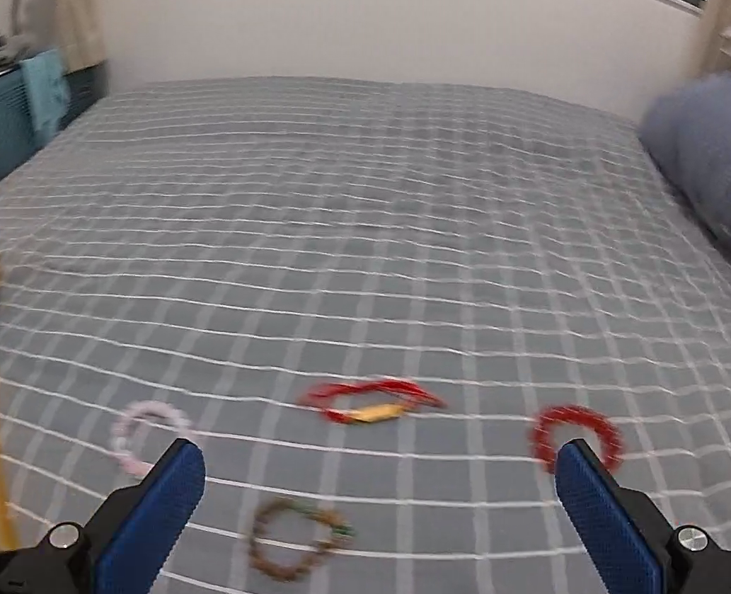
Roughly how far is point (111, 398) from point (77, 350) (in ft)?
0.28

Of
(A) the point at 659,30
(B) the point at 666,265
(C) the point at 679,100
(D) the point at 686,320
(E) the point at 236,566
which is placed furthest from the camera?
(A) the point at 659,30

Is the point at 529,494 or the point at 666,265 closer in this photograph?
the point at 529,494

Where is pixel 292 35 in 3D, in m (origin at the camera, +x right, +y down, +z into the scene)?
(-0.194, -0.680, 0.977)

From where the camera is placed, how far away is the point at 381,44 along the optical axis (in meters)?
0.97

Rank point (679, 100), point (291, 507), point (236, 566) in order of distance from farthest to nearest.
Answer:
1. point (679, 100)
2. point (291, 507)
3. point (236, 566)

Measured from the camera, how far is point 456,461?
0.29 m

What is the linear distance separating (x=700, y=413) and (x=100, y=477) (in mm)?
511

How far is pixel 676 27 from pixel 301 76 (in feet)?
3.36

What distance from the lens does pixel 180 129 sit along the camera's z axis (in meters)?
0.86

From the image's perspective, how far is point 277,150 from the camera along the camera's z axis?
772 mm

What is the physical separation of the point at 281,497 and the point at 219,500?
43 mm

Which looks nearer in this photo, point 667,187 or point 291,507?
point 291,507

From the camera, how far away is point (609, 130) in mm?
866

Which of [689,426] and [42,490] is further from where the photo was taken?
[689,426]

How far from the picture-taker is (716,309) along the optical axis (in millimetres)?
442

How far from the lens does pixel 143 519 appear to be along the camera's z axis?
73 mm

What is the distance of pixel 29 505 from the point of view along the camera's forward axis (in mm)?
227

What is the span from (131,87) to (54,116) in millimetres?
283

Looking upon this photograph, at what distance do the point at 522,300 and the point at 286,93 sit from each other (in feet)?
2.61

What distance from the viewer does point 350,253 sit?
1.672 feet

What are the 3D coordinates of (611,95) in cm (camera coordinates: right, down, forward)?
(64.0, -54.7, 93.2)

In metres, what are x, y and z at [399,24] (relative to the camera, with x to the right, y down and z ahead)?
(0.076, -0.680, 0.931)
